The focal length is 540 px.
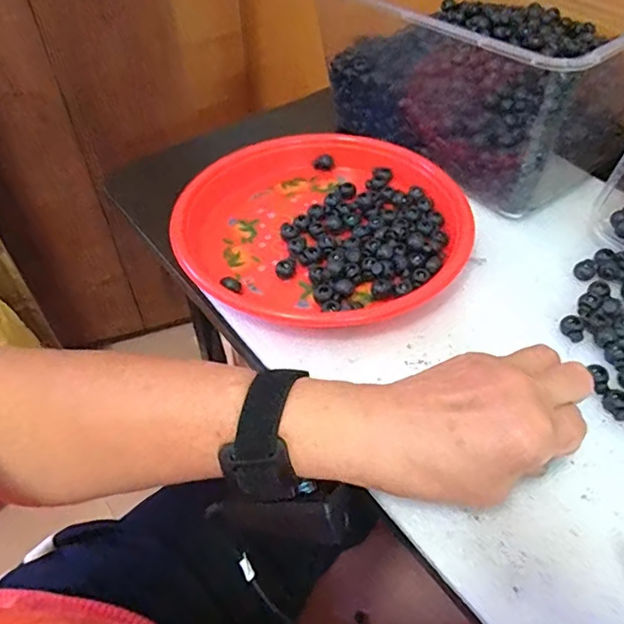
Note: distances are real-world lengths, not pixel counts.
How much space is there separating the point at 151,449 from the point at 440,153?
371 mm

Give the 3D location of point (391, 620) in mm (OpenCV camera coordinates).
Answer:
(136, 531, 937)

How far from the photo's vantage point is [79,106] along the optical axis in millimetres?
1012

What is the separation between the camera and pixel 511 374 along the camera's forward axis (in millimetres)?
276

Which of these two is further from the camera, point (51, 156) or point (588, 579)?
point (51, 156)

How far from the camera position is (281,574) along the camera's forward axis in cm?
50.1

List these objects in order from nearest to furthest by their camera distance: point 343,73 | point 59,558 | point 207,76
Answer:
1. point 59,558
2. point 343,73
3. point 207,76

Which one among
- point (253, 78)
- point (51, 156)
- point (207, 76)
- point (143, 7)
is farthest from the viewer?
point (253, 78)

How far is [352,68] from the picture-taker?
0.541 metres

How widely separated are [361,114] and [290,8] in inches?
29.30

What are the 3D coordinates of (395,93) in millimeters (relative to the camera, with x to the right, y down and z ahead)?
(78, -206, 514)

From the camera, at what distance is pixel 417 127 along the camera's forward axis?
1.673 ft

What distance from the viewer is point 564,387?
290 mm

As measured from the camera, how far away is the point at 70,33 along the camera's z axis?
92.1 cm

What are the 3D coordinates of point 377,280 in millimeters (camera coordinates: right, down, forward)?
(49, -24, 414)

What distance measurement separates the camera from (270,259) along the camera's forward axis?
17.61 inches

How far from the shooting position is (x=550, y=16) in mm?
575

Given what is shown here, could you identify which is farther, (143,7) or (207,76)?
(207,76)

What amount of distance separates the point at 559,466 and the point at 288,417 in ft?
0.569

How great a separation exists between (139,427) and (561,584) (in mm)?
233

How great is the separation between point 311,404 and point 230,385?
1.75 inches

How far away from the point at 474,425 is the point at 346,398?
63 mm
